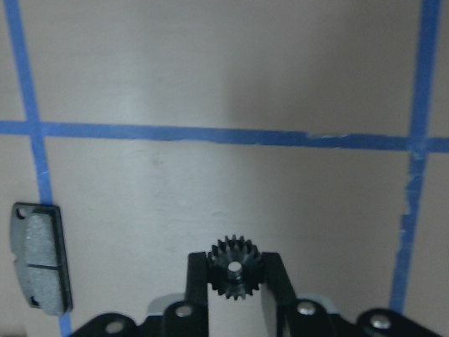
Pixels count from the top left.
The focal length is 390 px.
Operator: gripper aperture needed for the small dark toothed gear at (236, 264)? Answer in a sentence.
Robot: That'd be about 2.0 centimetres.
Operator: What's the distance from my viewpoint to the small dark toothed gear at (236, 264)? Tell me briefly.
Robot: Around 14.9 centimetres.
